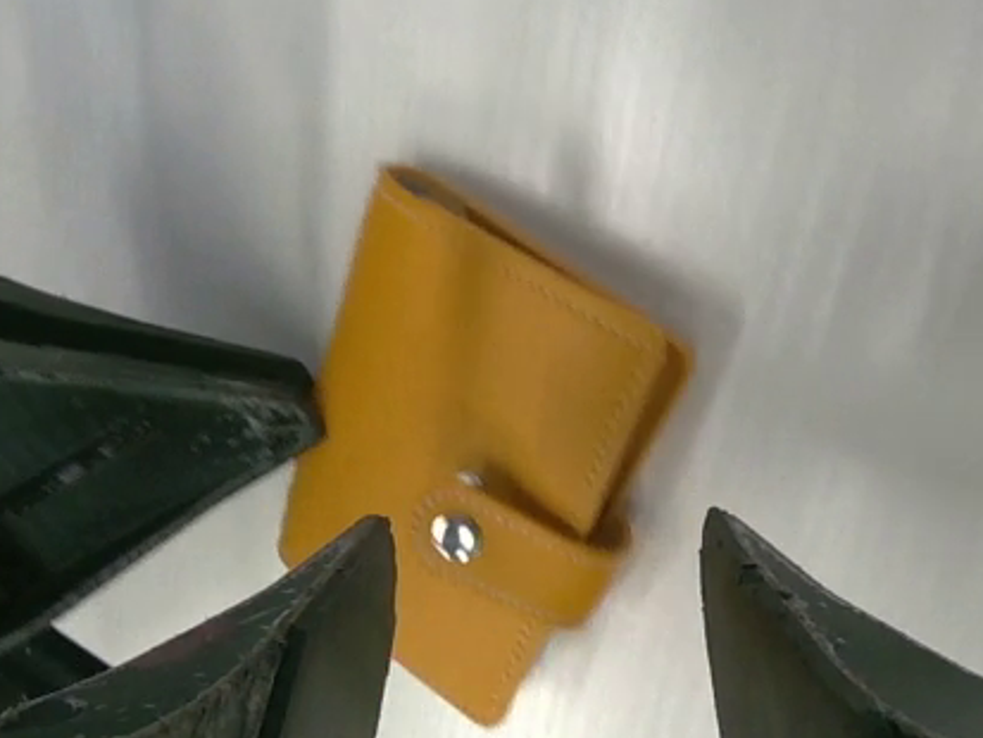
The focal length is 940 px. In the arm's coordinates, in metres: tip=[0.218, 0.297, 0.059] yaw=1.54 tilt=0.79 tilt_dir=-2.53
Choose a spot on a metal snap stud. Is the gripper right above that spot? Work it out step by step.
Metal snap stud: pixel (455, 532)
Going straight down, the gripper lands at: (672, 457)
Offset right in the picture ~ -0.039 m
Offset up in the picture ~ -0.018 m
Picture right, in the arm's axes = (cos(yaw), sin(yaw)) = (cos(1.54), sin(1.54)) = (0.031, 1.000)
Picture up, in the arm's axes = (-sin(yaw), cos(yaw)) = (-1.000, 0.031)
Move = offset right * picture right + offset up * picture up = -0.039 * (0.031, 1.000) + (-0.018) * (-1.000, 0.031) = (0.017, -0.040) m
New position = tip + move = (0.218, 0.297) + (0.017, -0.040) = (0.235, 0.257) m
Distance to move = sqrt(0.017**2 + (-0.040)**2) = 0.043 m
Lined up (within 0.02 m)? 0.043 >= 0.02, so no
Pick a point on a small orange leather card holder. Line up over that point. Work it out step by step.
Small orange leather card holder: pixel (496, 393)
Going straight down, the gripper lands at: (672, 457)
Offset right in the picture ~ -0.030 m
Offset up in the picture ~ 0.012 m
Picture right, in the arm's axes = (cos(yaw), sin(yaw)) = (cos(1.54), sin(1.54)) = (0.031, 1.000)
Picture up, in the arm's axes = (-sin(yaw), cos(yaw)) = (-1.000, 0.031)
Move = offset right * picture right + offset up * picture up = -0.030 * (0.031, 1.000) + 0.012 * (-1.000, 0.031) = (-0.013, -0.030) m
New position = tip + move = (0.218, 0.297) + (-0.013, -0.030) = (0.205, 0.267) m
Distance to move = sqrt((-0.013)**2 + (-0.030)**2) = 0.033 m
Lined up to begin with (within 0.02 m)? 0.033 >= 0.02, so no
